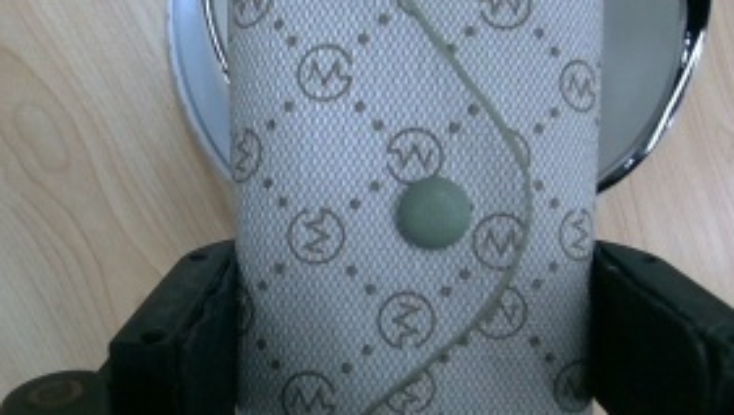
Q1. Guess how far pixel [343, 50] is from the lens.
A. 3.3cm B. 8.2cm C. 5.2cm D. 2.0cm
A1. B.

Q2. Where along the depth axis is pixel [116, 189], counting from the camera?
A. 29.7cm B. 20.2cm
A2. B.

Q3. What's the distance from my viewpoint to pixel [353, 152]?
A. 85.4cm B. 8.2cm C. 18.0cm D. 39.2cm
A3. B.

